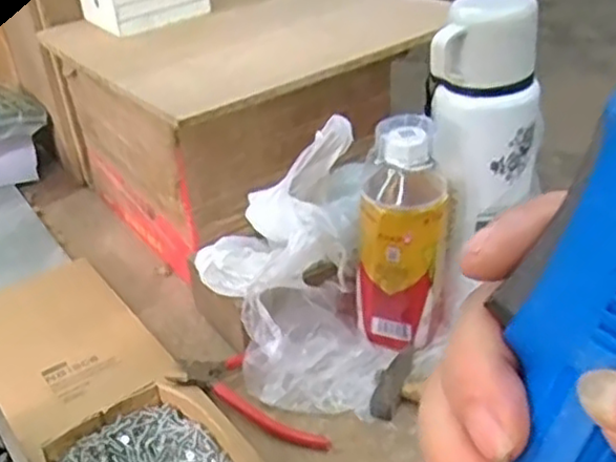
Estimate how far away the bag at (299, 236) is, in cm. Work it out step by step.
Edges: (319, 130), (366, 420)
Actual size ~ 24.3 cm
Apparent size = sqrt((366 - 319)**2 + (420 - 130)**2) = 294 px
Focal length ~ 720 px
Depth = focal length * actual size / apparent size = 720 * 24.3 / 294 = 59.5 cm
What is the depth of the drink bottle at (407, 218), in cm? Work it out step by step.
Edges: (407, 125), (396, 351)
Actual size ~ 18.0 cm
Apparent size = sqrt((407 - 396)**2 + (351 - 125)**2) = 226 px
Depth = focal length * actual size / apparent size = 720 * 18.0 / 226 = 57.3 cm
